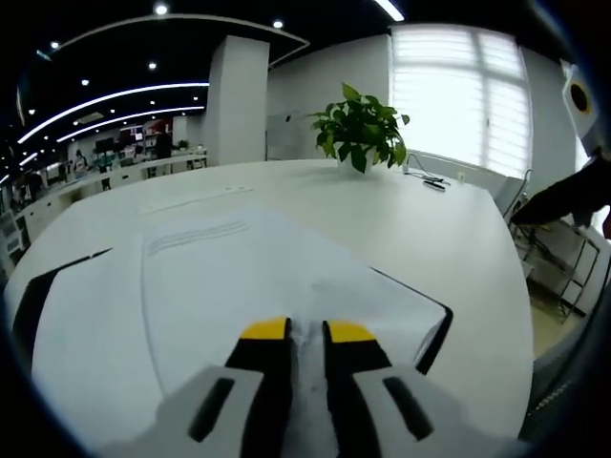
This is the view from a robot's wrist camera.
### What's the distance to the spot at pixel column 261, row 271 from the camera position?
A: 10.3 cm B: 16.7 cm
B

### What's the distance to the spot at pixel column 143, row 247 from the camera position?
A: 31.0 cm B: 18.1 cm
B

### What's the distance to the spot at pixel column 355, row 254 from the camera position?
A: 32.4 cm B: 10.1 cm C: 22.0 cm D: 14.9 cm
C

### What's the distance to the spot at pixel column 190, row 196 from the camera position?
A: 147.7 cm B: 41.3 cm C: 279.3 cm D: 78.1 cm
B

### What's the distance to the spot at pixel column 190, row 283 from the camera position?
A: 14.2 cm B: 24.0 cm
A

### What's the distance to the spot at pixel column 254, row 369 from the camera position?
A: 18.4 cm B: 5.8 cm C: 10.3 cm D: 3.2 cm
B

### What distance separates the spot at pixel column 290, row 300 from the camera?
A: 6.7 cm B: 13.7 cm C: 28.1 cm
B

